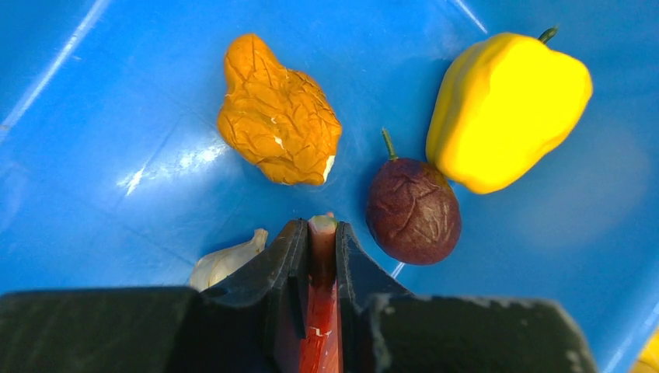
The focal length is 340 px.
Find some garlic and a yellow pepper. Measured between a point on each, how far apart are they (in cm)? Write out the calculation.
Garlic: pixel (221, 263), depth ≈ 18.2 cm
Yellow pepper: pixel (515, 89), depth ≈ 17.3 cm
Offset in the image plane ≈ 18.0 cm
Depth offset = 18.2 − 17.3 = 0.9 cm
Straight-line distance = √(offset in the image plane² + depth offset²) = √(18.0² + 0.9²) = 18.0 cm
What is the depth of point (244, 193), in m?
0.206
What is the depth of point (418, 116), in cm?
22.7
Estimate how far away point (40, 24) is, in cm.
16.0
